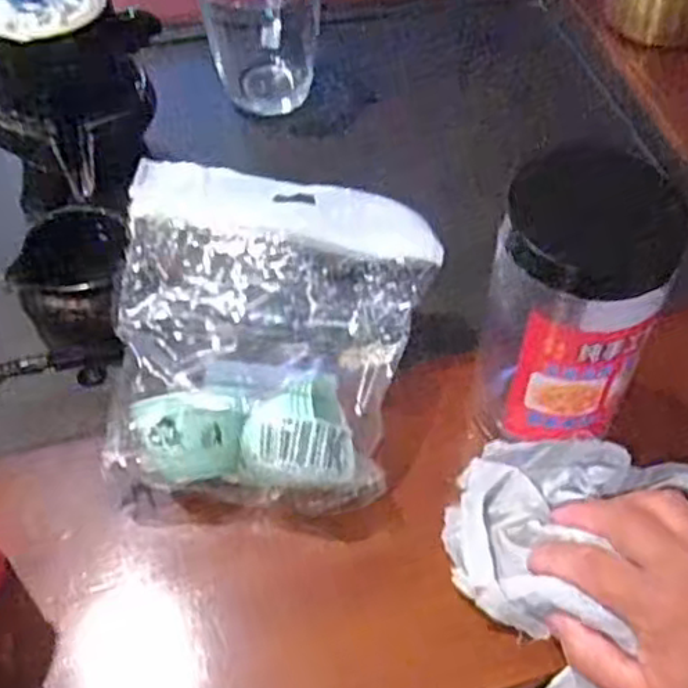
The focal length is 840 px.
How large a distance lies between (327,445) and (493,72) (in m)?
0.429

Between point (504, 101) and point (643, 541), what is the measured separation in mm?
431

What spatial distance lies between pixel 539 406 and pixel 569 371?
0.034 metres

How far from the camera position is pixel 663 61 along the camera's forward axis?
0.744 m

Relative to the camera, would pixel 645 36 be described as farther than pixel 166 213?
Yes

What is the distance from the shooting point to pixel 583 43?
2.425 ft

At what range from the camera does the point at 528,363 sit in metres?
0.407

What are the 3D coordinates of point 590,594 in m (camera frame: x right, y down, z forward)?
(0.113, 0.115, 0.372)

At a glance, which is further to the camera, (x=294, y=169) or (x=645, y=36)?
(x=645, y=36)

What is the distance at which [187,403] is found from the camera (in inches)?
17.04

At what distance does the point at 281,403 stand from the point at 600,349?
159 mm

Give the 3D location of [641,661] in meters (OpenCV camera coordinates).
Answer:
(0.134, 0.143, 0.359)

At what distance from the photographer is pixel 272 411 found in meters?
0.426

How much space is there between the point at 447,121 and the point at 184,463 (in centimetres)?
39.0

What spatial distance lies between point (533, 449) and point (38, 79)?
0.362 metres

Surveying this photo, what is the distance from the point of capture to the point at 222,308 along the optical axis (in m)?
0.480

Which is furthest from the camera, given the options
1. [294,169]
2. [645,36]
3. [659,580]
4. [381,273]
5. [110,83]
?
[645,36]

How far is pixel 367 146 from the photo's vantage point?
0.675 m

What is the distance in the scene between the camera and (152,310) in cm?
48.0

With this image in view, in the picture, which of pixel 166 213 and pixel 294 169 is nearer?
pixel 166 213

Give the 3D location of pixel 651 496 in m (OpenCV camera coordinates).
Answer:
(0.153, 0.076, 0.404)

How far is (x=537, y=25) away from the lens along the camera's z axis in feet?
2.453

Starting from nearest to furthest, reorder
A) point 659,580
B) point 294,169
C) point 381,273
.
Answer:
point 659,580, point 381,273, point 294,169
